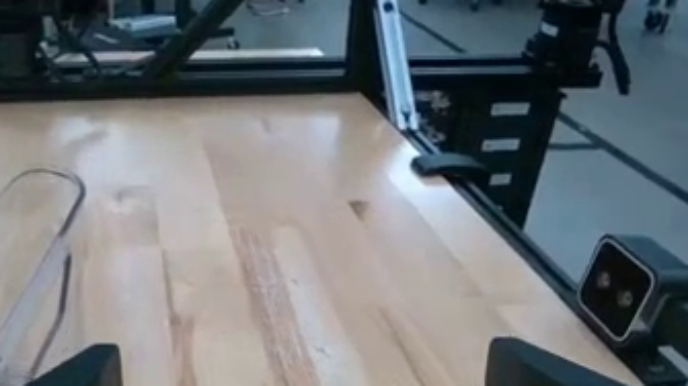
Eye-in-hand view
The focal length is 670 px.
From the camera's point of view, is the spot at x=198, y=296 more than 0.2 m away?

yes

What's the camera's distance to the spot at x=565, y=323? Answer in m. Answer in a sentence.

The camera is separated from the spot at x=565, y=323 by 0.386 m.

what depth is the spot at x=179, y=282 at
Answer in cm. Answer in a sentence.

From where the picture was taken, the spot at x=179, y=282 is about 38.0 cm away.

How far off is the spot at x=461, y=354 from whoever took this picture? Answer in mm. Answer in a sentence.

Looking through the camera, the spot at x=461, y=354 is about 351 mm away.

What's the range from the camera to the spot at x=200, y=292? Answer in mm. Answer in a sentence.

Relative to the camera, the spot at x=200, y=292 sits at a depth of 373 mm.

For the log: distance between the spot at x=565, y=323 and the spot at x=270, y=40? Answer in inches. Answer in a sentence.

Going straight from the spot at x=565, y=323 to the spot at x=270, y=40 covers 125.9 in.

